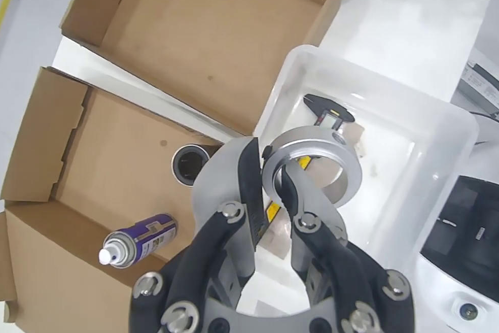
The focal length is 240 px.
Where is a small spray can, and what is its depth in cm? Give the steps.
Location: (126, 246)
Edge pixels: (131, 226), (143, 257)
Size in pixels = sqrt((143 - 131)^2 + (257 - 226)^2) = 33 px
Real size ≈ 4.0 cm
Distance from the camera = focal length * real size / size in pixels = 240 * 4.0 / 33 = 29.1 cm
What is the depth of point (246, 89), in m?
0.34
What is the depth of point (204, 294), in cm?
6.8
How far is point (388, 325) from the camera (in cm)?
6.3
